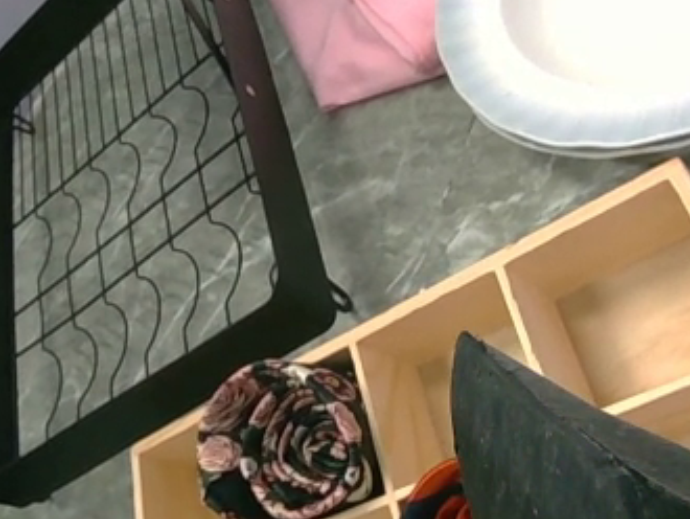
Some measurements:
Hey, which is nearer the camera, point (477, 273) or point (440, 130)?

Point (477, 273).

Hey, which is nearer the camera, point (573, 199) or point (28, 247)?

Point (573, 199).

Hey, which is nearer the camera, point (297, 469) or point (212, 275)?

Point (297, 469).

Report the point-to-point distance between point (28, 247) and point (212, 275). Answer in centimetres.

22.5 centimetres.

